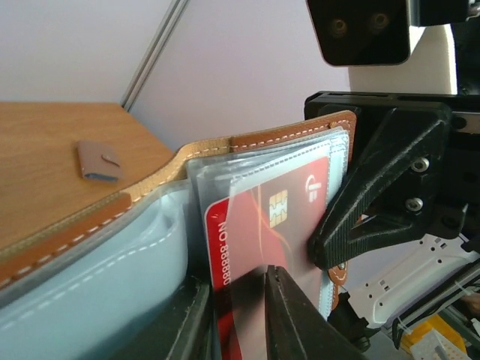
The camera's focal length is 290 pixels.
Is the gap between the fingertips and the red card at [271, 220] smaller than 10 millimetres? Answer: no
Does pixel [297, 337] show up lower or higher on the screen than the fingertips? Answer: lower
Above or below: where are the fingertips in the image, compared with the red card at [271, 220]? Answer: below
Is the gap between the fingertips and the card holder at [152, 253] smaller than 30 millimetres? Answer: no
